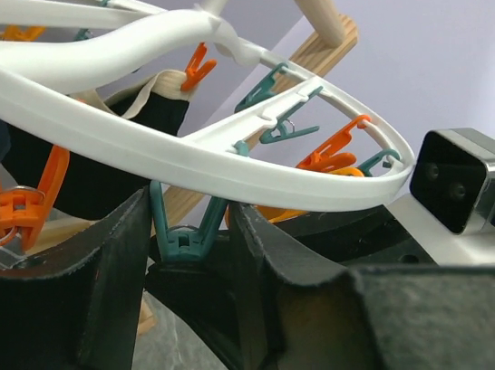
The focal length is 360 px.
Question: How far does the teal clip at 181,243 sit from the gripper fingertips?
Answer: 2.2 centimetres

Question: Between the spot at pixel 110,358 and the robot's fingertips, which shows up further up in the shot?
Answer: the robot's fingertips

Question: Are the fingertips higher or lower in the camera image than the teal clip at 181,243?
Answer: higher

